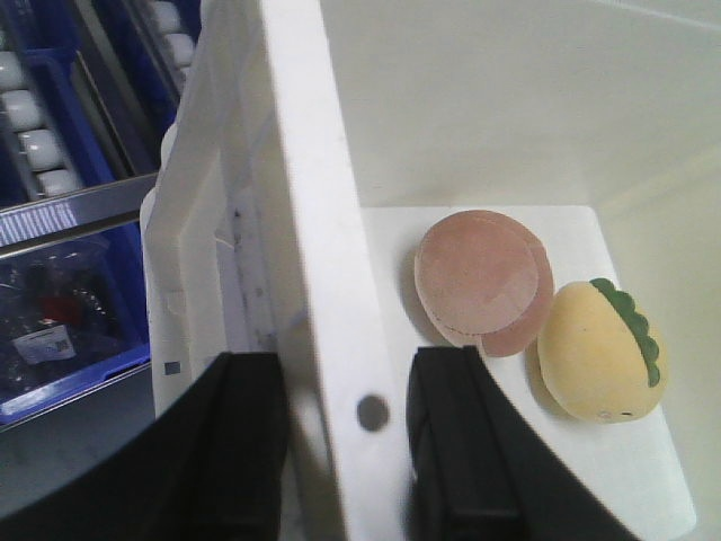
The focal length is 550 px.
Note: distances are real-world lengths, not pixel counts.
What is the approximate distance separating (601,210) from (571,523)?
43.1 cm

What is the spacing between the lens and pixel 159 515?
2.46 inches

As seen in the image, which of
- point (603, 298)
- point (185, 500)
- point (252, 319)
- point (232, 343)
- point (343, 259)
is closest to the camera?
point (185, 500)

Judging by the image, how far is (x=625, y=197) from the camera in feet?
1.421

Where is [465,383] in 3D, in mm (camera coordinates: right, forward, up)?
(19, 89, -22)

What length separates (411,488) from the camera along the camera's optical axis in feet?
0.276

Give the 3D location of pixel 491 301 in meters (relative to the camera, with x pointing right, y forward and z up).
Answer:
(0.088, 0.339, -0.034)

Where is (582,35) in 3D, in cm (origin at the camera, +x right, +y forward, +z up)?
(9.5, 22.7, 8.6)

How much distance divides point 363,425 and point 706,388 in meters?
0.390

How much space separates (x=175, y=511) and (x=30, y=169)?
42.2cm

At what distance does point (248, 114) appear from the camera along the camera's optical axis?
116 mm

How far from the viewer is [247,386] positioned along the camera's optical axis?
0.096m

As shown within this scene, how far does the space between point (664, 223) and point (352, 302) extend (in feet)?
1.289

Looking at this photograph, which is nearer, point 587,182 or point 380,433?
point 380,433

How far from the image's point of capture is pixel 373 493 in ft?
0.262

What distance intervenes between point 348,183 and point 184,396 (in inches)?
1.77

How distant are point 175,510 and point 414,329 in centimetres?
29.5

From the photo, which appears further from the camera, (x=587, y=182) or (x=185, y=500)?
(x=587, y=182)

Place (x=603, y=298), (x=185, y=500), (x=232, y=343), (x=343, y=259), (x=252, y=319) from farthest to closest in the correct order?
(x=603, y=298) > (x=232, y=343) > (x=252, y=319) > (x=343, y=259) > (x=185, y=500)

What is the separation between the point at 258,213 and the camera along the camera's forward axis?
0.379 ft

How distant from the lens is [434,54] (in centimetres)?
20.6

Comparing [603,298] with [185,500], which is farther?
[603,298]

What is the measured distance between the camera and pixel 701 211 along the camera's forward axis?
15.14 inches
